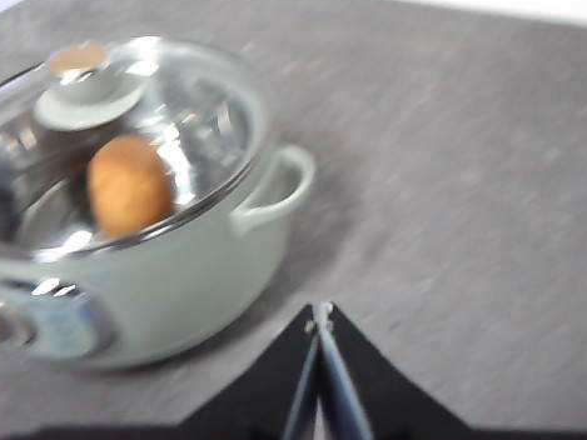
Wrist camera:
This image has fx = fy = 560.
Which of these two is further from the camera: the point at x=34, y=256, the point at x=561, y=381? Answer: The point at x=561, y=381.
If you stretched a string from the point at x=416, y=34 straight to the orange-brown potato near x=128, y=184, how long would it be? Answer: 48.2 centimetres.
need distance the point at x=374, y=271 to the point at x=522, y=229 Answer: 13.7 centimetres.
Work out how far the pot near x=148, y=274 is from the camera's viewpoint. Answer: 35.0 centimetres.
